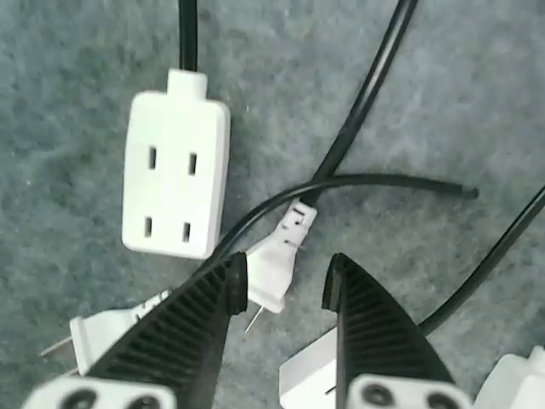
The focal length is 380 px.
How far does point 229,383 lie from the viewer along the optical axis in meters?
0.162

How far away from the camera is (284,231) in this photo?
13.7 cm

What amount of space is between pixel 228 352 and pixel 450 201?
105mm

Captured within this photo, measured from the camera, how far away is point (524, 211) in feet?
0.451

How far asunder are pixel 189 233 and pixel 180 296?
26mm

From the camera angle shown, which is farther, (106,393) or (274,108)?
(274,108)

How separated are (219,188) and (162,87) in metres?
0.039

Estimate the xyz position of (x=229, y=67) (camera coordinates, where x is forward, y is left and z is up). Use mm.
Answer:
(125, 17, 45)

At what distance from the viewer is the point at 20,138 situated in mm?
134

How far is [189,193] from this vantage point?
120mm

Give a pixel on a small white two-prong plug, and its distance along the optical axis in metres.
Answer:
(277, 260), 0.136 metres

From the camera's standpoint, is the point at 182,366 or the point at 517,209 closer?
the point at 182,366

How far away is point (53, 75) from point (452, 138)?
135 mm

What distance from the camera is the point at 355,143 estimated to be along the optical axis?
13.3 centimetres

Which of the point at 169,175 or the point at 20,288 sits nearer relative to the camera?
the point at 169,175

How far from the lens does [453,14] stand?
0.388 feet

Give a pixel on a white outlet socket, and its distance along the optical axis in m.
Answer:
(174, 188), 0.120 m

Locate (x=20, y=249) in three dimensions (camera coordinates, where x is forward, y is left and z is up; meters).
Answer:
(0.146, 0.099, -0.017)

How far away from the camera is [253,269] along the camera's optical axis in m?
0.137
